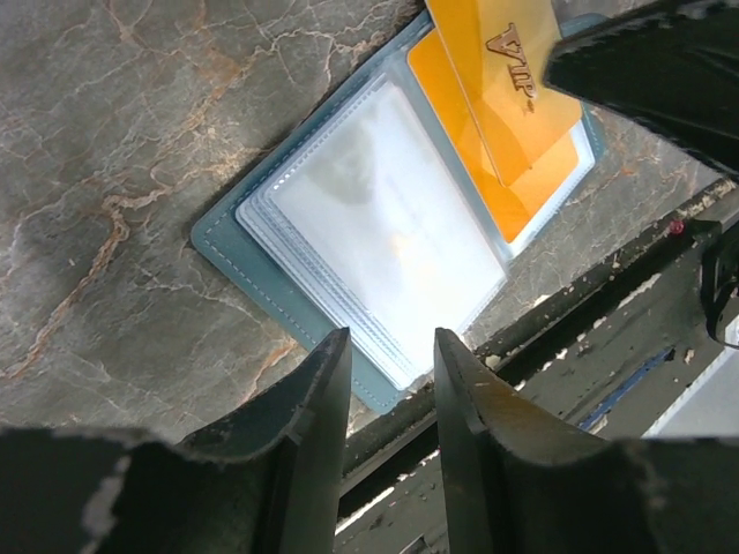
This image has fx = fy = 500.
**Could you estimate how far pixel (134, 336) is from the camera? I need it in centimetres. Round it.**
14 cm

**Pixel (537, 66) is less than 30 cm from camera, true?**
Yes

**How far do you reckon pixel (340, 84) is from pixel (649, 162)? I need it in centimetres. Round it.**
19 cm

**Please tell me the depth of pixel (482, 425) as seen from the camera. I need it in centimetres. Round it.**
8 cm

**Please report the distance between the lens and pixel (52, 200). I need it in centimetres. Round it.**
13 cm

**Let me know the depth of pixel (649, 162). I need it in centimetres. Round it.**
26 cm

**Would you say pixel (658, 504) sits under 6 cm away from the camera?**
Yes

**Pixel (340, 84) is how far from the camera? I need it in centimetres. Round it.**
16 cm

